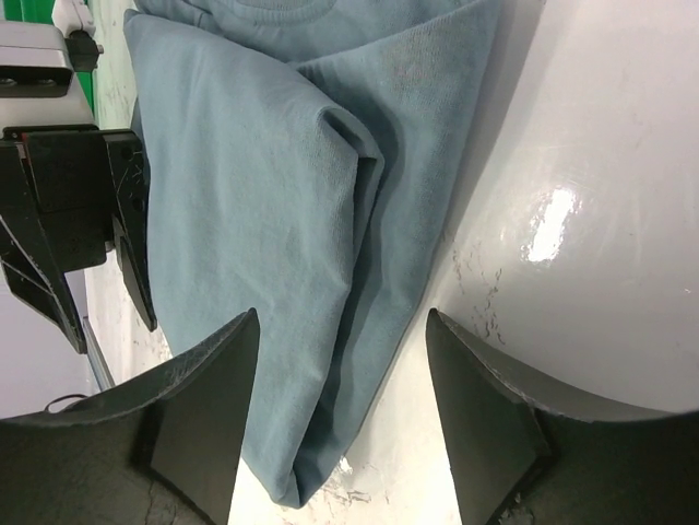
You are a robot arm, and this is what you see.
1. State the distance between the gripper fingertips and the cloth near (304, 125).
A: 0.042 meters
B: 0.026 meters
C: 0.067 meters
C
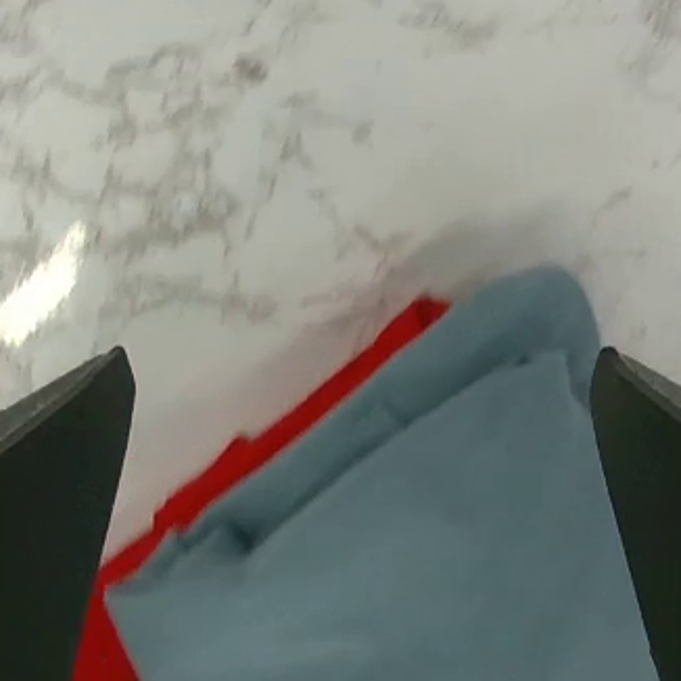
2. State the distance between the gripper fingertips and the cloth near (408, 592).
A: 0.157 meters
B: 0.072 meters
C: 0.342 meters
A
